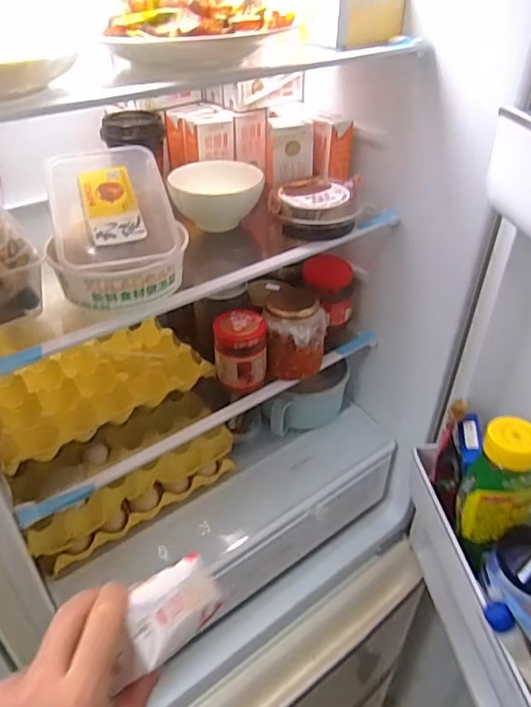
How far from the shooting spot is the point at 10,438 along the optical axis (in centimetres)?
61.8

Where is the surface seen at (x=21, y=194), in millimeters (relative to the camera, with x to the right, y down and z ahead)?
(-351, -230, 753)

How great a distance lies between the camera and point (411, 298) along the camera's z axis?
76.7 centimetres

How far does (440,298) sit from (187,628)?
532 millimetres

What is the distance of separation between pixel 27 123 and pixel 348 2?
454mm

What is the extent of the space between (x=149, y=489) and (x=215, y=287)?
1.037 feet

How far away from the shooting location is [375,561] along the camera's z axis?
0.96 meters

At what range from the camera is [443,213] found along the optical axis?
667 millimetres

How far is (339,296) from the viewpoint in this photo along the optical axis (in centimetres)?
79.4

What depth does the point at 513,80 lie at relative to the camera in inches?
21.19

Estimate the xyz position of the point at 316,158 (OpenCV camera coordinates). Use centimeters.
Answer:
(6.7, -25.7, 70.6)

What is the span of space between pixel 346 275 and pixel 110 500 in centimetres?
45.3

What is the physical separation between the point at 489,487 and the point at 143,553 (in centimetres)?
44.8

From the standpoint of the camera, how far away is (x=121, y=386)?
69.5 cm

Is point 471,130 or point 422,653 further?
point 422,653

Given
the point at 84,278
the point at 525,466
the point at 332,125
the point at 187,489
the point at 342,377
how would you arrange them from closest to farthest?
the point at 84,278, the point at 525,466, the point at 332,125, the point at 187,489, the point at 342,377

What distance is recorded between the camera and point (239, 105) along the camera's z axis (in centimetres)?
71.5

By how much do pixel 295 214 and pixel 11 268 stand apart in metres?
0.33

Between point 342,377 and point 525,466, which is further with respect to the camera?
point 342,377

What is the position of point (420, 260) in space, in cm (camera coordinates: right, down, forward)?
(20.6, -12.5, 72.6)

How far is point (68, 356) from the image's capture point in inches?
28.97

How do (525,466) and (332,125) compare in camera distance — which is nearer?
(525,466)

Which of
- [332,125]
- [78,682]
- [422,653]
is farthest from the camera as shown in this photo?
[422,653]
